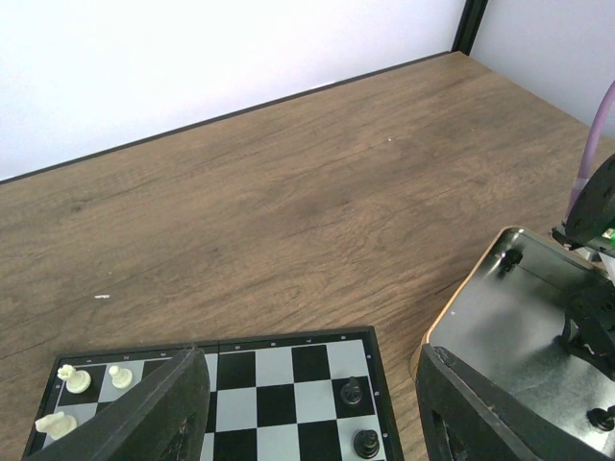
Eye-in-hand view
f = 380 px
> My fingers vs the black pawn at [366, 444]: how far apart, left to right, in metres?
My estimate is 0.041 m right.
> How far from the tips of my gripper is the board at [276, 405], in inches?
The gap is 9.2 in.
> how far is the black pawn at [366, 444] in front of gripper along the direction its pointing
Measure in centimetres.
11.8 cm from the fingertips.
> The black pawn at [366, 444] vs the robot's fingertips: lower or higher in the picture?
In the picture, the black pawn at [366, 444] appears lower than the robot's fingertips.
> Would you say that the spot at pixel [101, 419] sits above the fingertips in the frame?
No.
